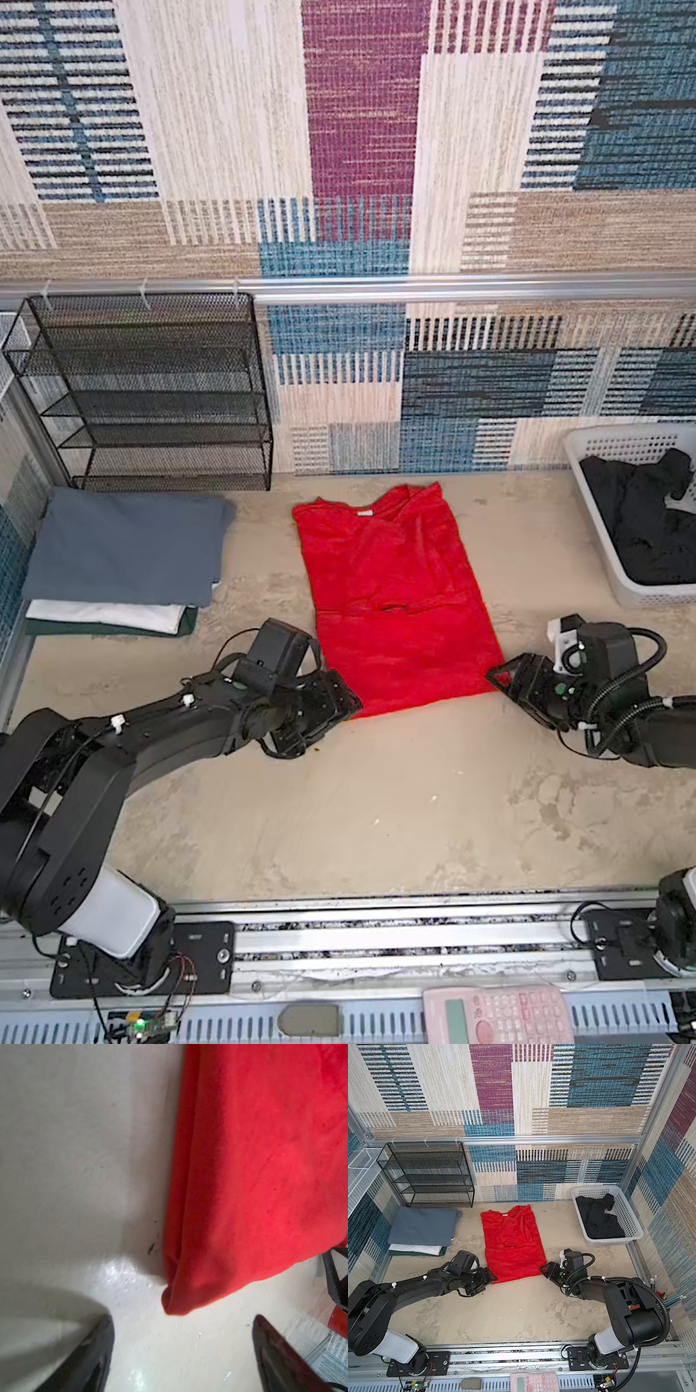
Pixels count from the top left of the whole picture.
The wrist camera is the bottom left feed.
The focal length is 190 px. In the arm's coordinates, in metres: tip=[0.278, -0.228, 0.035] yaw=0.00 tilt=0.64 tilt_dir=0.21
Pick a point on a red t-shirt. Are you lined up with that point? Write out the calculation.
Red t-shirt: at (276, 1165)
Spot straight below the gripper: (158, 1297)
Offset right in the image ≈ 0.066 m
Offset up in the image ≈ 0.066 m
Image right, in the arm's axes = (cos(yaw), sin(yaw)) = (cos(0.00), sin(0.00)) = (1.000, 0.000)
Image up, in the arm's axes = (-sin(yaw), cos(yaw)) = (0.000, 1.000)
Move = offset right × image right + offset up × image up = 0.066 × (1.000, 0.000) + 0.066 × (0.000, 1.000) = (0.066, 0.066) m
Goal = tip + move = (0.278, -0.228) + (0.066, 0.066) = (0.344, -0.162) m
Distance to move = √(0.066² + 0.066²) = 0.093 m
Lined up (within 0.02 m)? 0.093 ≥ 0.02, so no
